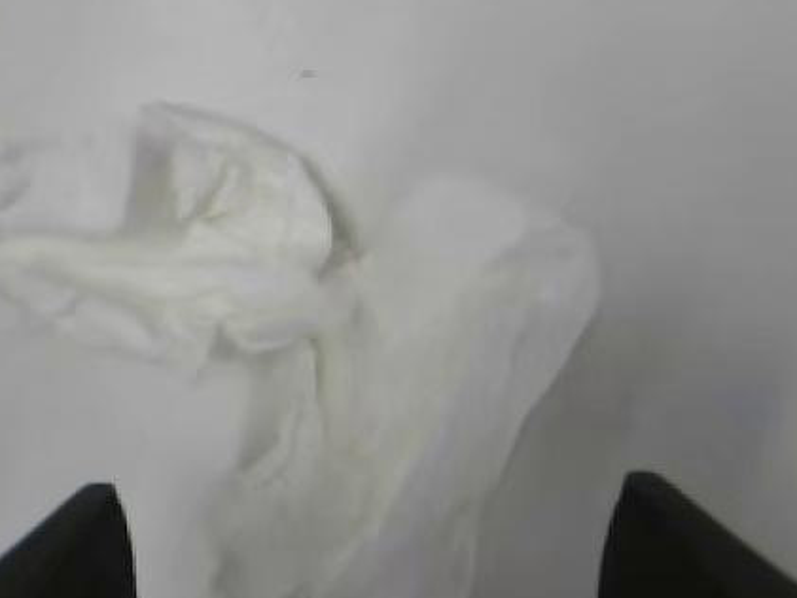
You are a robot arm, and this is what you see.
Q1. Move the jaws to point at the twisted wad at x=360, y=438: how far each way? Report lengths in cm.
A1. That's 0.2 cm left and 0.7 cm up.

Q2. how far forward must the claw go to be level with the twisted wad at x=360, y=438
Report lengths in cm.
A2. Estimated 2.0 cm.

